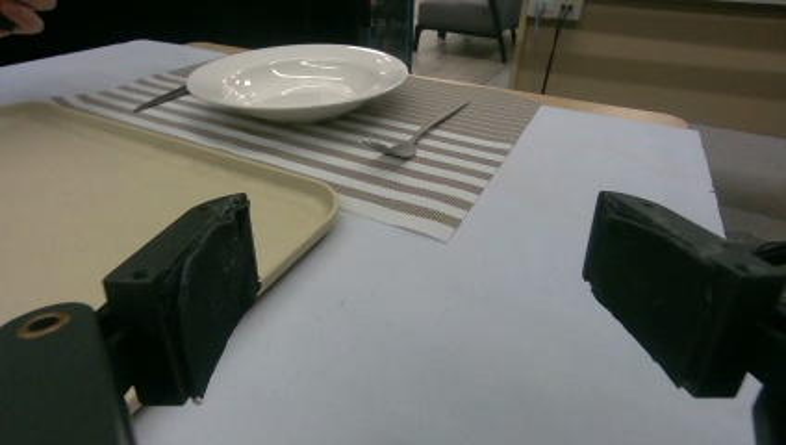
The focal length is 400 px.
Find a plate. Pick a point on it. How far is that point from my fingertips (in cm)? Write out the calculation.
Where the fingertips would meet: pixel (424, 245), depth ~ 11.2 cm
Plate: pixel (295, 84), depth ~ 45.2 cm
Ahead = object depth - fingertip depth = 45.2 - 11.2 = 34.0 cm
Right of the fingertips ~ -11.8 cm
Down from the fingertips ~ -16.2 cm
Straight-line distance = sqrt(ahead**2 + right**2 + down**2) = sqrt(34.0**2 + (-11.8)**2 + (-16.2)**2) = 39.5 cm
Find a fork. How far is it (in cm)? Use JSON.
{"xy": [403, 151], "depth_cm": 33.4}
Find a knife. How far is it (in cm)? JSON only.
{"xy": [167, 97], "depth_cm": 43.9}
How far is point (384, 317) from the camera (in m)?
0.194
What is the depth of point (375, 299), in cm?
20.4
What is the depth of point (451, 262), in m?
0.226
